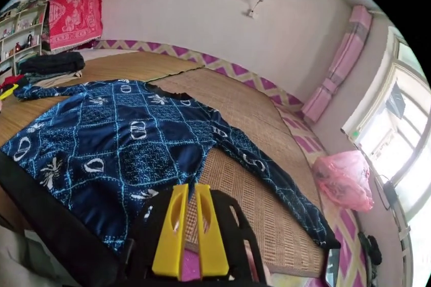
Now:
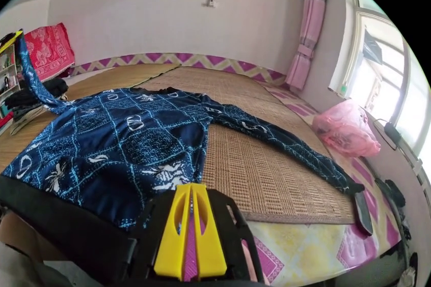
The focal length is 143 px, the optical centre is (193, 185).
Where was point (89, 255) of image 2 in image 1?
[73, 259]
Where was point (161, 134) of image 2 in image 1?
[160, 152]
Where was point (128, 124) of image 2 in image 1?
[131, 131]
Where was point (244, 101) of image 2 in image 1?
[254, 125]
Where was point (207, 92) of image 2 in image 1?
[220, 107]
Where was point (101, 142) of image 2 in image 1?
[100, 143]
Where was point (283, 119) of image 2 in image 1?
[285, 154]
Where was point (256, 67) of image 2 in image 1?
[276, 88]
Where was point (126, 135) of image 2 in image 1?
[126, 142]
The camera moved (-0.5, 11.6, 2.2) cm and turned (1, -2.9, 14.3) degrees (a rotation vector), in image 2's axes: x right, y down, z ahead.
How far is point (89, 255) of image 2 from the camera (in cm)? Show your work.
Match in image 1: (73, 259)
Lens distortion: too large to triangulate
Depth ≈ 27.6 cm
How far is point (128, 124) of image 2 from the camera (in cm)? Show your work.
Match in image 1: (131, 131)
Lens distortion: too large to triangulate
Depth ≈ 59.5 cm
